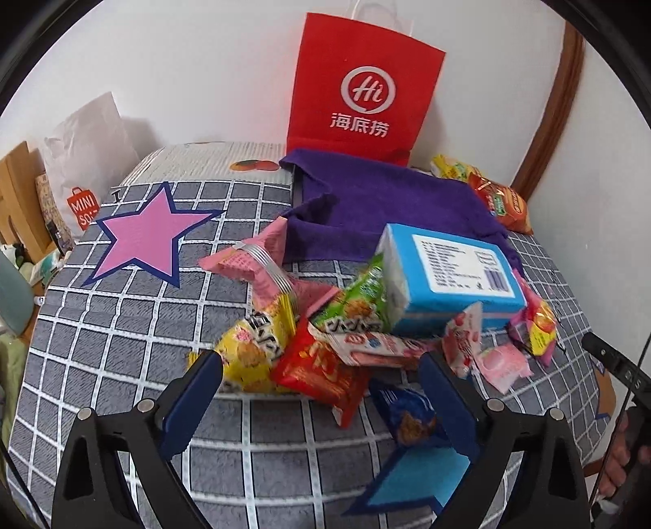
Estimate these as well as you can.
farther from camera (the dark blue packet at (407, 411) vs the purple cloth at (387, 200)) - The purple cloth.
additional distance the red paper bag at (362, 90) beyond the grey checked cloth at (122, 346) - 14.1 cm.
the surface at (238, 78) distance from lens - 33.7 cm.
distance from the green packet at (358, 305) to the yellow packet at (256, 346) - 7.8 cm.
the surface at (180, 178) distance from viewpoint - 32.2 cm.
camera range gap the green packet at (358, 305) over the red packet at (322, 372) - 2.5 cm.
